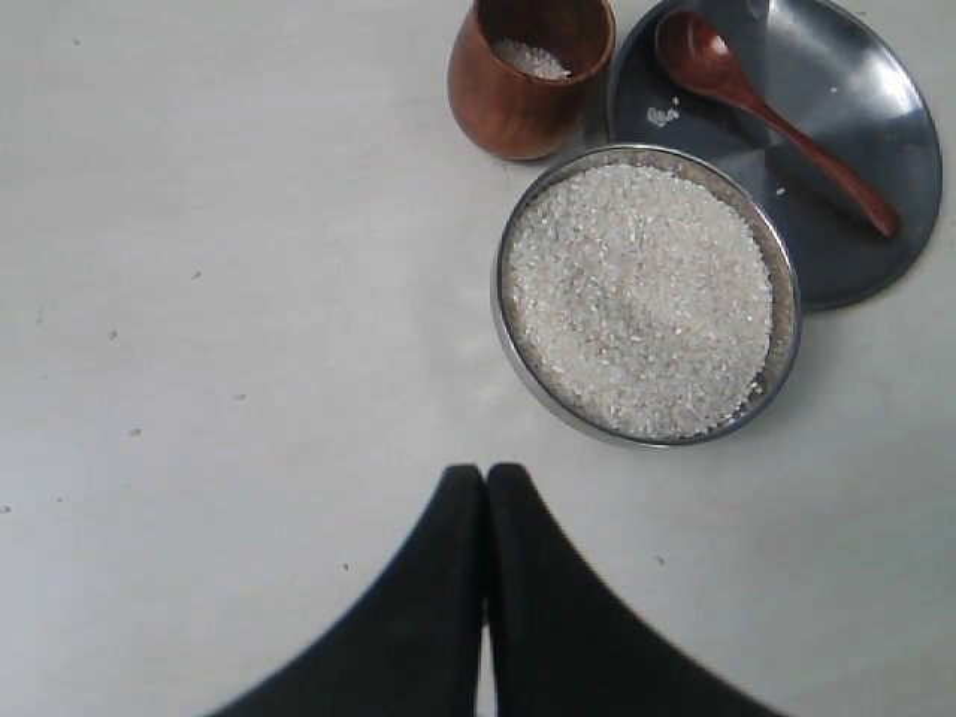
The real-world width of the bowl at (681, 165) is close to 13.9cm.
The spoon at (695, 56) and the bowl at (681, 165) differ in depth, and the closer of them is the bowl.
Weighing the rice at (638, 298) against the plate at (822, 67) for camera distance, the nearer is the rice.
The real-world width of the rice at (638, 298) is close to 12.4cm.
